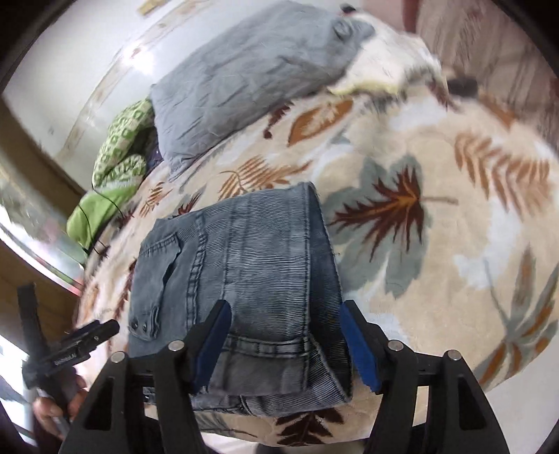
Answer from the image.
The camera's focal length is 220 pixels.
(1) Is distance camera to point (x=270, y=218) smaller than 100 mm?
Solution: no
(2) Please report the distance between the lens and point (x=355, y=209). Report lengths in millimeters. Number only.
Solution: 193
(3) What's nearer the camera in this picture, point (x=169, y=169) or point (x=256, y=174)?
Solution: point (x=256, y=174)
